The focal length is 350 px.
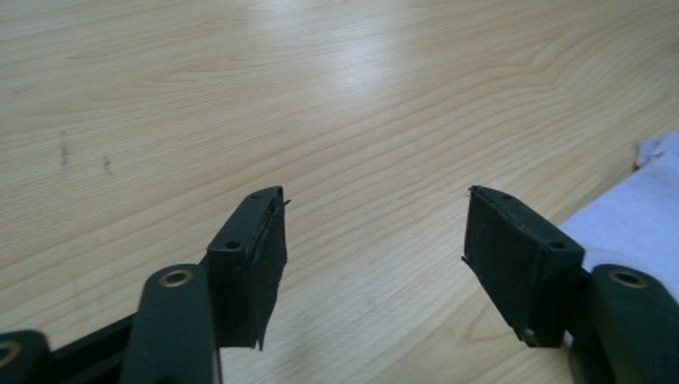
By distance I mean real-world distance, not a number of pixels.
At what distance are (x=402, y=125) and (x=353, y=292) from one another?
0.109 metres

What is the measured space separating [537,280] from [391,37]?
0.244m

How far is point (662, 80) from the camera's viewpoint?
0.246 meters

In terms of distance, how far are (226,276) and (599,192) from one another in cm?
20.0

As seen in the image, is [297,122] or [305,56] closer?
[297,122]

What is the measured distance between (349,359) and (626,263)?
5.27 inches

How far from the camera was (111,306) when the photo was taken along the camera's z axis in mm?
143

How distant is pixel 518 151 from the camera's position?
202 mm

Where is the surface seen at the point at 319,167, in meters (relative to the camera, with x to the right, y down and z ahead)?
(-0.010, -0.013, 0.190)

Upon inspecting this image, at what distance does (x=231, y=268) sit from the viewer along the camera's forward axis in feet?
0.229

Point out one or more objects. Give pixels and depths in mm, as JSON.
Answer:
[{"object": "sock", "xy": [641, 216], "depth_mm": 171}]

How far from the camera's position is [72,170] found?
0.605 feet

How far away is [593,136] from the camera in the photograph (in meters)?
0.211

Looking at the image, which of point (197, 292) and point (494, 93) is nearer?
point (197, 292)

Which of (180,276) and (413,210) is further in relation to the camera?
(413,210)

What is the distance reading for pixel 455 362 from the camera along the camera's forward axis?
0.134 metres

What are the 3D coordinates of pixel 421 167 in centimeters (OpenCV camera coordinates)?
(4.7, -1.3, 19.2)

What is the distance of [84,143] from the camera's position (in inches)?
7.72
